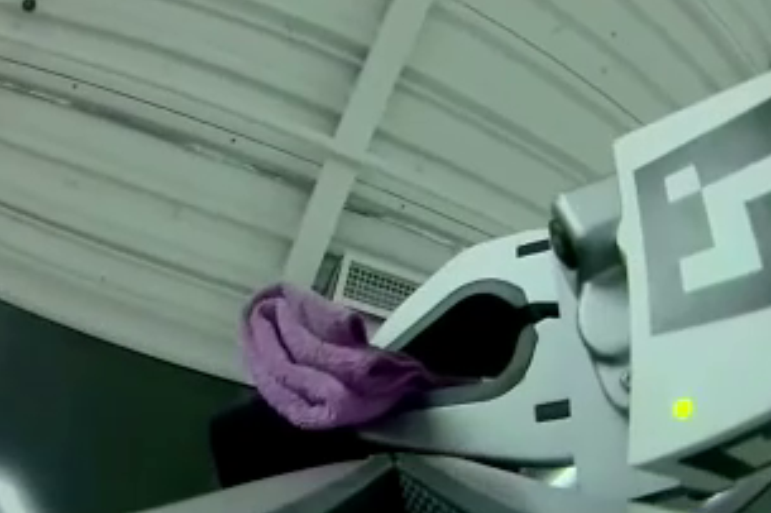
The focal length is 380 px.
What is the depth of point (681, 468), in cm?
6.0
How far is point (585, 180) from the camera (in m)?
1.434
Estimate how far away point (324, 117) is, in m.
1.218
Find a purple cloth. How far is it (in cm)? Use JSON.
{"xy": [314, 362], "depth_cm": 12.9}
